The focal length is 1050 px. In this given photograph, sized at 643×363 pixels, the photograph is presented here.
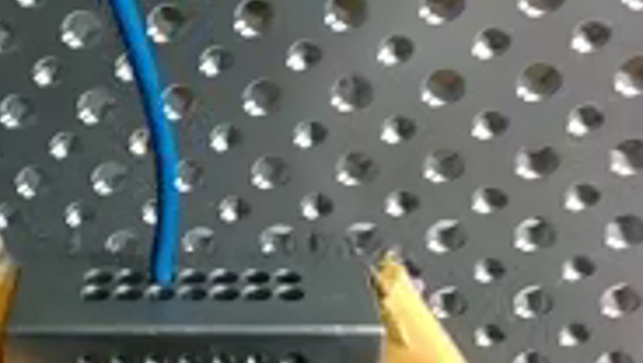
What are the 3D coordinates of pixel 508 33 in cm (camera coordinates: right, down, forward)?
(4.0, -3.2, 23.3)

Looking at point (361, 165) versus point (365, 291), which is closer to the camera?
point (365, 291)

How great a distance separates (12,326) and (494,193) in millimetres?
163

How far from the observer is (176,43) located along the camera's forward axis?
23.6 centimetres

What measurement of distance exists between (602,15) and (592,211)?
0.049 meters

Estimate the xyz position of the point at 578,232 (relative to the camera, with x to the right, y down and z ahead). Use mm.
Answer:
(60, 12, 259)

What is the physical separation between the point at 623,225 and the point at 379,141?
0.061m

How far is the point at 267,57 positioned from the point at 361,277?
12.3 cm

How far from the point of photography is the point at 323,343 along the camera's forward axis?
0.115 meters

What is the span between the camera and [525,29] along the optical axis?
0.233 metres

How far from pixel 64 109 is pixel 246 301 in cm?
14.2

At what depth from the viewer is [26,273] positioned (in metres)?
0.121

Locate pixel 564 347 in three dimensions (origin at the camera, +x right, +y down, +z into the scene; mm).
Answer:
(60, 42, 277)

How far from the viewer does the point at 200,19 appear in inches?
9.17

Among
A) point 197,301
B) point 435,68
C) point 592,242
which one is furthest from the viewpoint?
point 592,242

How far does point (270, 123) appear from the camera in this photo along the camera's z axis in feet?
0.809

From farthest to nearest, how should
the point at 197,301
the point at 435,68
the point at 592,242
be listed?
the point at 592,242 > the point at 435,68 > the point at 197,301

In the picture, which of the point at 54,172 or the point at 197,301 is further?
the point at 54,172

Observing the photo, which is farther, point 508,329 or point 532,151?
point 508,329

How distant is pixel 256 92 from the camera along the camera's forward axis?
24.4cm

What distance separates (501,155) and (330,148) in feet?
0.127

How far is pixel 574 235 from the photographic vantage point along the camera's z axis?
25.9 cm

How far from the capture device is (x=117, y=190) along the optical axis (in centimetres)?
25.7
